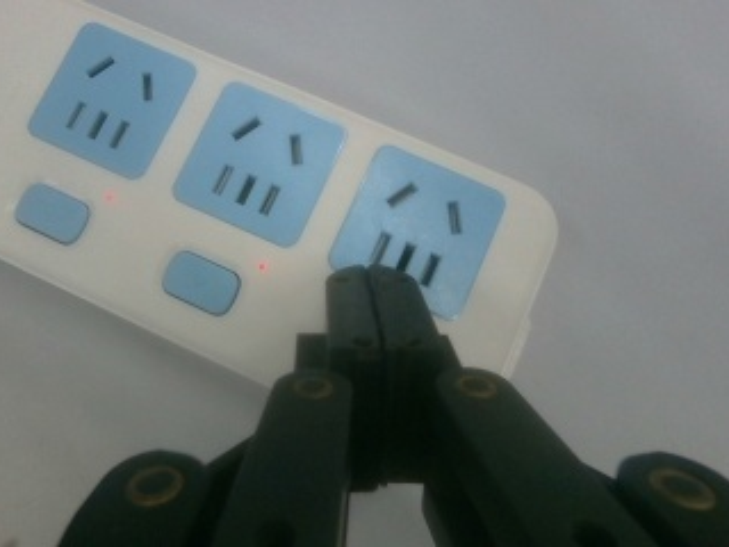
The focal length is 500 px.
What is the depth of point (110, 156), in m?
0.12
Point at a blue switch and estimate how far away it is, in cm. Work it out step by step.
Position in the image: (203, 281)
Edges: (166, 267), (235, 298)
Size in the image = √((235 − 166)² + (298 − 267)²) = 76 px
Physical size ≈ 1.9 cm
Depth = focal length × physical size ÷ size in the image = 500 × 1.9 ÷ 76 = 12.5 cm
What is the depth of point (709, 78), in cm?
15.6
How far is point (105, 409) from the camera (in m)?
0.15
